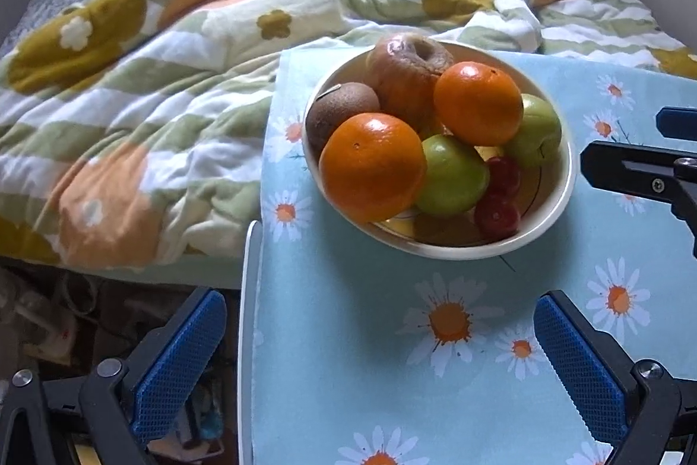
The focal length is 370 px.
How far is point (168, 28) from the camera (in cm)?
60.5
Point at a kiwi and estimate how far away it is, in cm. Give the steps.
Location: (346, 100)
Opposite edges: (306, 134), (370, 87)
Size in the image = √((370 - 306)² + (134 - 87)²) = 79 px
Physical size ≈ 5.2 cm
Depth = focal length × physical size / size in the image = 370 × 5.2 / 79 = 24.4 cm
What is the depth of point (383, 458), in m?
0.167
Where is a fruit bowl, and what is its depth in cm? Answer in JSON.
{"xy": [544, 196], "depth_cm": 24.6}
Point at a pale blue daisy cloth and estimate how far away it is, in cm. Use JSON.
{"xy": [408, 399], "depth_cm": 18.7}
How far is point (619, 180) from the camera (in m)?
0.115
